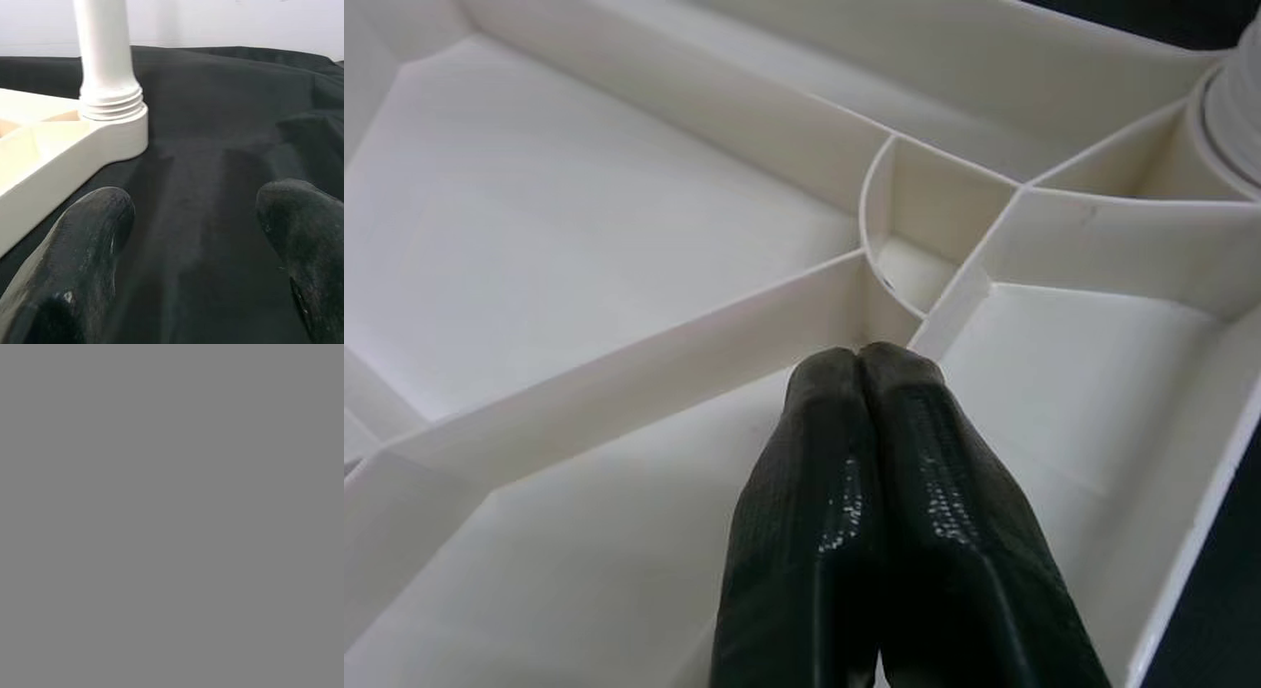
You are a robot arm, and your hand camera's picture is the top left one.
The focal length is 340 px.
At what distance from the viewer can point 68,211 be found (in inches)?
3.19

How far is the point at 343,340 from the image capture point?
0.062m

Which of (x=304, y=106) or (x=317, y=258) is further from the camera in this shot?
(x=304, y=106)

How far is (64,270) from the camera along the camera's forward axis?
62 mm

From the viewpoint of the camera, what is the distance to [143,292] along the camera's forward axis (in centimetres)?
15.9

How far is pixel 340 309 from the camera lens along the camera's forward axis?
0.063m

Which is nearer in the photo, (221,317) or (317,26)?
(221,317)

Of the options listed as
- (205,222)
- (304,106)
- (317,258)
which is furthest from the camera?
(304,106)

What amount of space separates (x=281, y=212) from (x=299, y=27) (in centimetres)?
42.9

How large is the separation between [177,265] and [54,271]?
0.117 meters

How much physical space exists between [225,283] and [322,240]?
99 mm

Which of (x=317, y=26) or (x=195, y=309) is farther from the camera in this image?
(x=317, y=26)

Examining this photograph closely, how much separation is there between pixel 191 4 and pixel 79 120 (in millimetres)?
263

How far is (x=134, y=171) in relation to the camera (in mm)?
265

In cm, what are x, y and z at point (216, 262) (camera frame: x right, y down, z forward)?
(2.2, 4.6, 17.3)

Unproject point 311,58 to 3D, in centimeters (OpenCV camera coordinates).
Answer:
(19.0, -15.4, 45.1)

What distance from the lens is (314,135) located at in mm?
296

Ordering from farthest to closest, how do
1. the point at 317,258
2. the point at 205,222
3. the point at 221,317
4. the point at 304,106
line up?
the point at 304,106 > the point at 205,222 > the point at 221,317 > the point at 317,258

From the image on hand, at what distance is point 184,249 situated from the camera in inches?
7.12

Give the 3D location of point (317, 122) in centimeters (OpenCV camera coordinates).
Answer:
(13.9, -4.8, 31.9)

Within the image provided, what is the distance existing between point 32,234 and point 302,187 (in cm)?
17.2

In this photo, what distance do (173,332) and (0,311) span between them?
9.7cm

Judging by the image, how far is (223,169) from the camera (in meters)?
0.256
